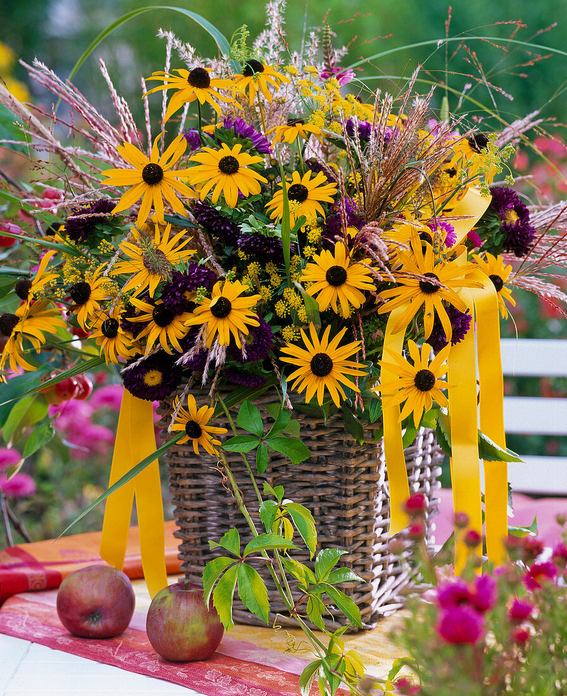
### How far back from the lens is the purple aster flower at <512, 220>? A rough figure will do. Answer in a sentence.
The picture puts the purple aster flower at <512, 220> at a depth of 105 cm.

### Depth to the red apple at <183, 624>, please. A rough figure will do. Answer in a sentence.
Measured from the camera, the red apple at <183, 624> is 93 cm away.

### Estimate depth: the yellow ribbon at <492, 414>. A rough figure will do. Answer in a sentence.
The range from the camera to the yellow ribbon at <492, 414> is 97 cm.

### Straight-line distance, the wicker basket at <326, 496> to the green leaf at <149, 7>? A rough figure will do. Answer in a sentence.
The segment joining the wicker basket at <326, 496> and the green leaf at <149, 7> has a length of 54 cm.

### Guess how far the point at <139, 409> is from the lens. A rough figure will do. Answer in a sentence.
Seen from the camera, the point at <139, 409> lies at a depth of 103 cm.

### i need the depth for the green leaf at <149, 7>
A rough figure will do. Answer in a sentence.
The distance between the lens and the green leaf at <149, 7> is 104 cm.

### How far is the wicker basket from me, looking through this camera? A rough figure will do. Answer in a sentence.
Relative to the camera, the wicker basket sits at a depth of 99 cm.

